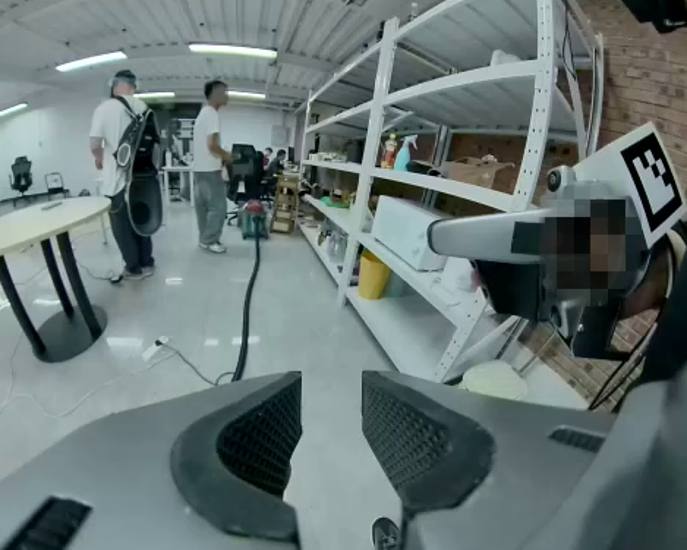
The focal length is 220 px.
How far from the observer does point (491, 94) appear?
0.653m

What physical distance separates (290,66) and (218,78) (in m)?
2.073

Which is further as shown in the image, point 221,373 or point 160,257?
point 160,257

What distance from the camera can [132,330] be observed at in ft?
3.362

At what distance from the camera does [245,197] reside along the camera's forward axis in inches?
116.12

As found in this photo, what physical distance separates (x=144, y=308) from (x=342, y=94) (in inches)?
115.32

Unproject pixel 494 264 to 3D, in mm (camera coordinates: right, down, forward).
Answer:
(110, -7, 144)

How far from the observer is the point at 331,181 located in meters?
3.665

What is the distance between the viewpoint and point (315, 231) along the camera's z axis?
274.4 centimetres

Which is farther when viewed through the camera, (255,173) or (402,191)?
(255,173)

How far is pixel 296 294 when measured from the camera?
1.795 m

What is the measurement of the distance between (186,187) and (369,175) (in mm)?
4635

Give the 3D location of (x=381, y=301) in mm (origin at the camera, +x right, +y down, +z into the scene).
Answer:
(273, 190, 1570)

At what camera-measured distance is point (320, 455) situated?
0.774 metres

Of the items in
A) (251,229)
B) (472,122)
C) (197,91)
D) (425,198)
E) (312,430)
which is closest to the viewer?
(312,430)

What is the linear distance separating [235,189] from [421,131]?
8.426 ft

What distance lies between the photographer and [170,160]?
10.327 ft

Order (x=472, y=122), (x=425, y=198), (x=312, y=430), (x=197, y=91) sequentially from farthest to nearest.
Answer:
(x=197, y=91) > (x=425, y=198) > (x=472, y=122) > (x=312, y=430)

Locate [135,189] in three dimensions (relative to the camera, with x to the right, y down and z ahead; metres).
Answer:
(-1.610, -0.649, 1.237)

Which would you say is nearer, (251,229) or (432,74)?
(432,74)

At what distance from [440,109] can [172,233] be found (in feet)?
10.307

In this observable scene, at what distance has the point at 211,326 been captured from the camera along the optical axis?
49.54 inches

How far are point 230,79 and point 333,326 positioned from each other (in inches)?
244.57
